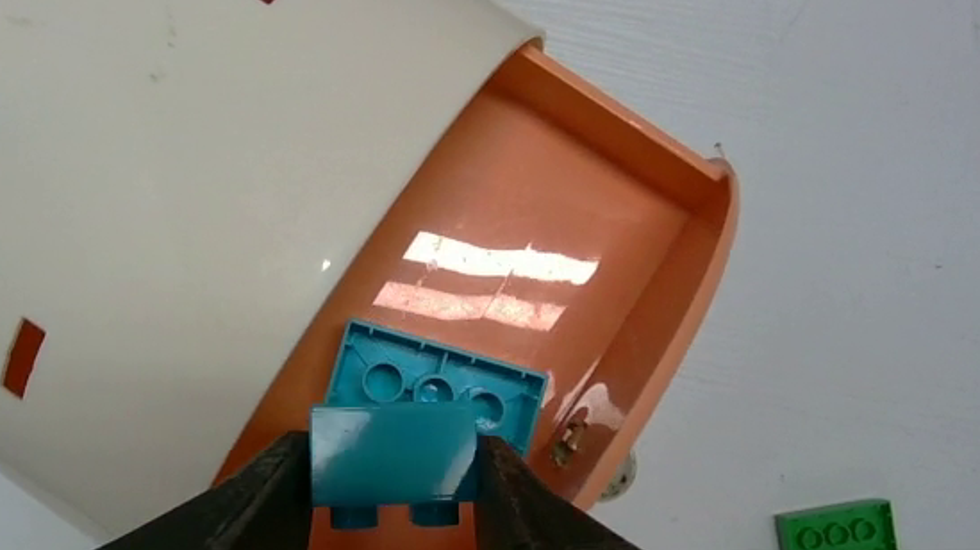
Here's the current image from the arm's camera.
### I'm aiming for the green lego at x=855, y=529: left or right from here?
right

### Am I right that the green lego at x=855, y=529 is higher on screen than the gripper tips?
no

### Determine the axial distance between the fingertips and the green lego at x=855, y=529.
10.6 centimeters

